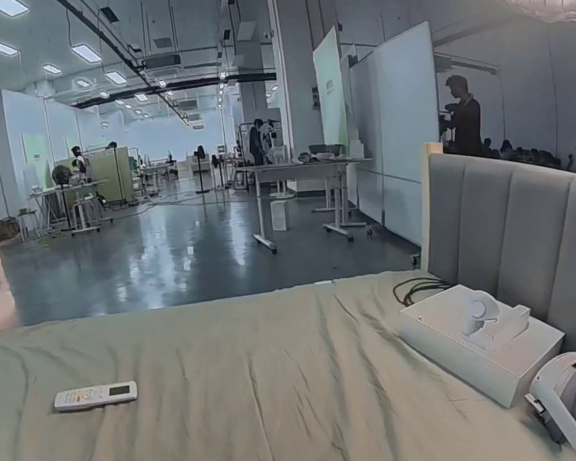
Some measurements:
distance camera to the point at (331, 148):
147.2 inches.
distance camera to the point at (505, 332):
22.9 inches.
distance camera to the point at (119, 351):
27.9 inches.
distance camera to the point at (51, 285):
114.3 inches.
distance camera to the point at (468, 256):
35.3 inches.
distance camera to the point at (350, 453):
16.8 inches.
